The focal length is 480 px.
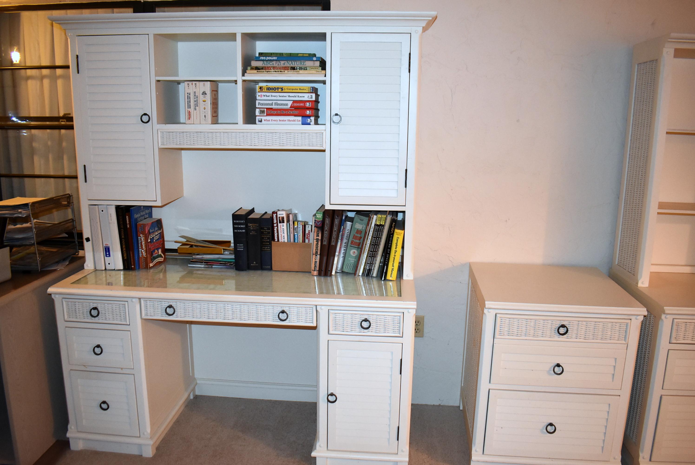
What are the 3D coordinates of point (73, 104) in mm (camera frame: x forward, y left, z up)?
(2061, 1180, 553)

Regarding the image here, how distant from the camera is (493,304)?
1.85m

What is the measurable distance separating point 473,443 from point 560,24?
186 centimetres

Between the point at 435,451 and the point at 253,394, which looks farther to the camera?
the point at 253,394

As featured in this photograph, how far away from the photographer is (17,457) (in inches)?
76.4

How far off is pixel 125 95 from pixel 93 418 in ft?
4.66

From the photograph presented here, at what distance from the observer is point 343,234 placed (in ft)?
7.07

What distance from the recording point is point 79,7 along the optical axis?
2.28 metres

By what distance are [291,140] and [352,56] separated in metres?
0.42

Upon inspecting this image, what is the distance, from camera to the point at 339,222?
2133 mm

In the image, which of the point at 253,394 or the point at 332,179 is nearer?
the point at 332,179

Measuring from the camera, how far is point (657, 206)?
2.02 m

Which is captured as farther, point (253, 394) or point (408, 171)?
point (253, 394)

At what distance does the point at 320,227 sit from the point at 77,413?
1.35 meters

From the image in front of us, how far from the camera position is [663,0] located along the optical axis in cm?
207

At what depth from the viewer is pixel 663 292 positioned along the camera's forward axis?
197 centimetres

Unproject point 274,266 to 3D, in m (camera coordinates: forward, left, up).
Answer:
(2.24, 0.34, -0.16)

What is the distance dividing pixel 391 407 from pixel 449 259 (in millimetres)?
784

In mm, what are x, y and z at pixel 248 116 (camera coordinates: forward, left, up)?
(2166, 447, 527)

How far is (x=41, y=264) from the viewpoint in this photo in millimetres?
2123

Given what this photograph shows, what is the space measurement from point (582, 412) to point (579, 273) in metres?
0.62
